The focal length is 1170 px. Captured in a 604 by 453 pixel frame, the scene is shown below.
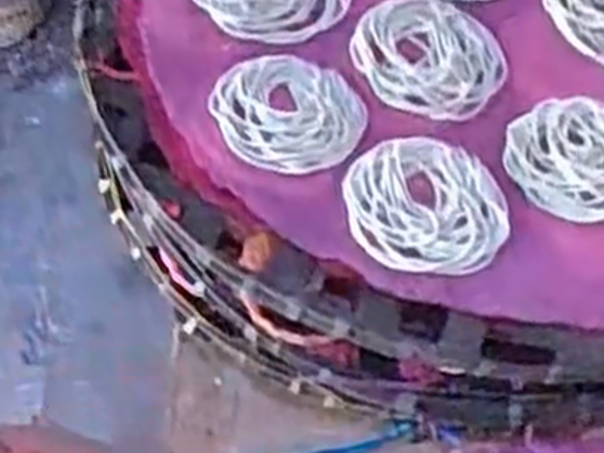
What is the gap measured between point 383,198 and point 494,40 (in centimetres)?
12.7

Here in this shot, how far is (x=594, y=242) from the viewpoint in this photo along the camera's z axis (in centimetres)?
52.1

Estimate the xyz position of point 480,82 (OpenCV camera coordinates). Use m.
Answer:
(0.088, -0.071, 0.581)

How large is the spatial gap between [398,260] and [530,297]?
58mm

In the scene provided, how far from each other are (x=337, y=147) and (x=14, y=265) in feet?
4.677

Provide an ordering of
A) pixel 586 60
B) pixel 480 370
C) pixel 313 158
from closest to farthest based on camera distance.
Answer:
pixel 480 370 → pixel 313 158 → pixel 586 60

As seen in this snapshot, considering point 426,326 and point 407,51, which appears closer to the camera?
point 426,326

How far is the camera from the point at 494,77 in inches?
23.10

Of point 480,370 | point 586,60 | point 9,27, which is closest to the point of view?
point 480,370

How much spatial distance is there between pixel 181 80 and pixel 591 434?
261 mm

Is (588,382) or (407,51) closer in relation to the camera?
(588,382)

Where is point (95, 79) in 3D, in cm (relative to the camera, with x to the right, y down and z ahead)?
(-10.4, -7.4, 58.6)

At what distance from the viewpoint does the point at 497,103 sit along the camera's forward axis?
575mm

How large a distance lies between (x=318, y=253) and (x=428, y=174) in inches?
2.50

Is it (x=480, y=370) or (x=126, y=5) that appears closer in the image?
(x=480, y=370)

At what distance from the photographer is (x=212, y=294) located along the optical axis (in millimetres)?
536

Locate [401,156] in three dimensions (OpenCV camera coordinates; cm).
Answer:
(4.6, -3.2, 54.1)

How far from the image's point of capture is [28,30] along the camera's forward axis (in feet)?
7.185

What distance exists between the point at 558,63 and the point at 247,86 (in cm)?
16.1

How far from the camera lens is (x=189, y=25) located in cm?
60.0

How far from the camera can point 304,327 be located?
0.501m

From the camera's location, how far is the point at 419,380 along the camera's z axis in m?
0.516

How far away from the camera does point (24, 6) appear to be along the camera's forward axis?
84.72 inches
